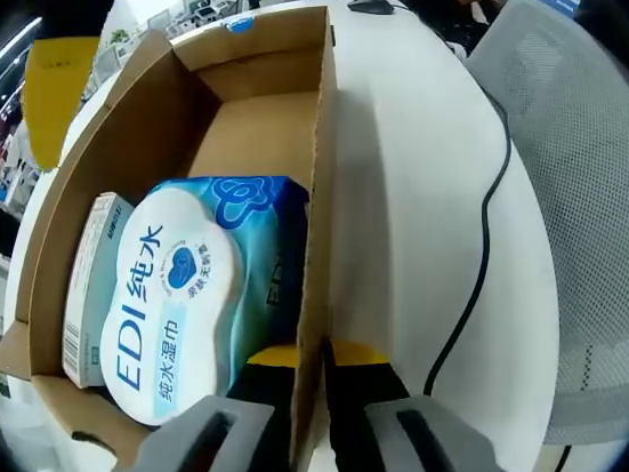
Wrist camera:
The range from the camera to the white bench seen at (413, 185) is 0.150 m.
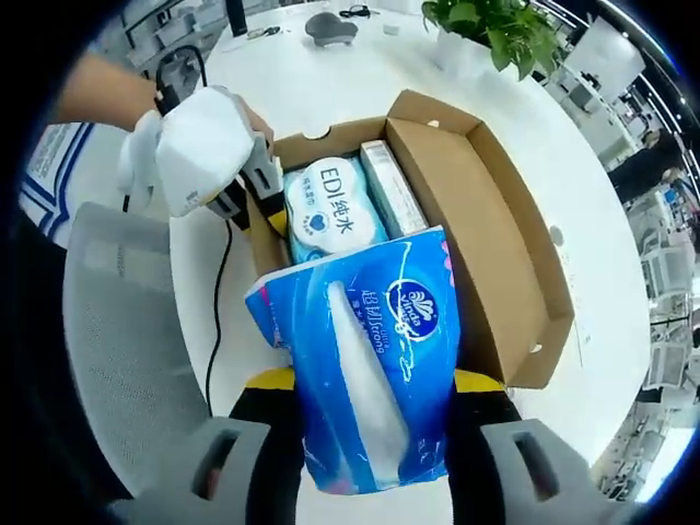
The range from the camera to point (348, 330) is 0.077 m.
